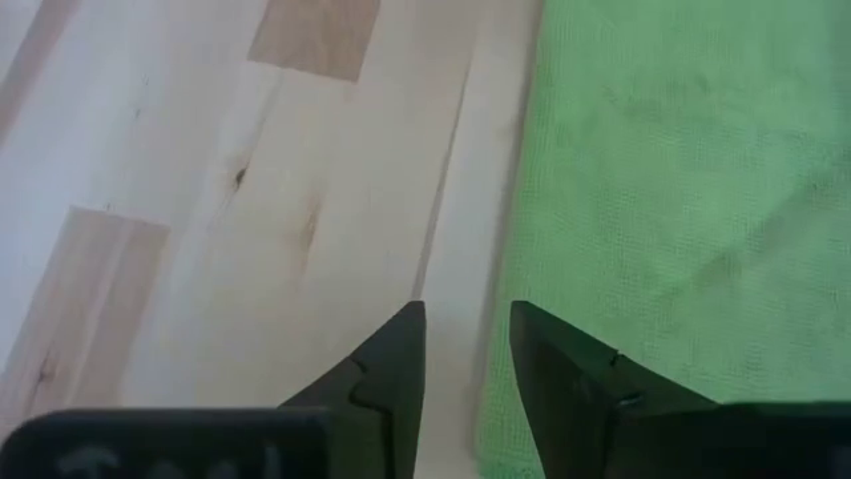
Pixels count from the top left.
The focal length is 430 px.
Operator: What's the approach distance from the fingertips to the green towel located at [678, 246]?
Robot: I'd say 61 millimetres.
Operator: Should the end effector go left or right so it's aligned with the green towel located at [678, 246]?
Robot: I'd say right.
